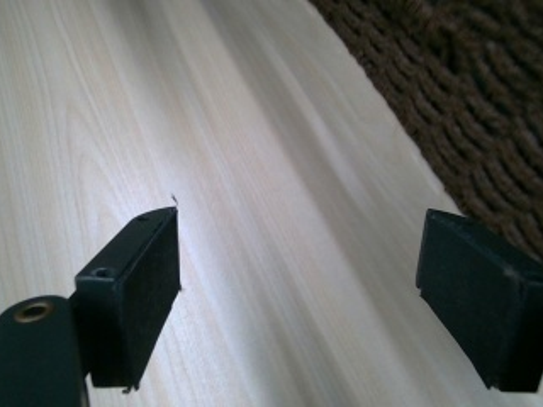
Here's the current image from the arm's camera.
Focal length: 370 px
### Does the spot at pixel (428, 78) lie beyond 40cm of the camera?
Nope.

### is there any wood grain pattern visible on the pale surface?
yes, faint streaky grain

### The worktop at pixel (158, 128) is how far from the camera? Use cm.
22.6

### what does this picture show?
an open black gripper over a light wood-look surface, with a dark brown textured material in the top right corner.

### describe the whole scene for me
a pale, wood-grain surface fills most of the view, with soft light reflecting off it. a dark brown, chunky woven or knitted-looking material covers the top right corner. two black gripper fingers reach in from the lower left and lower right, with nothing held between them.

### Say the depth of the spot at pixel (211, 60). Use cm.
24.5

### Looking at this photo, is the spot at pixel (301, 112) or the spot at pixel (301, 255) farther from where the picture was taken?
spot at pixel (301, 112)

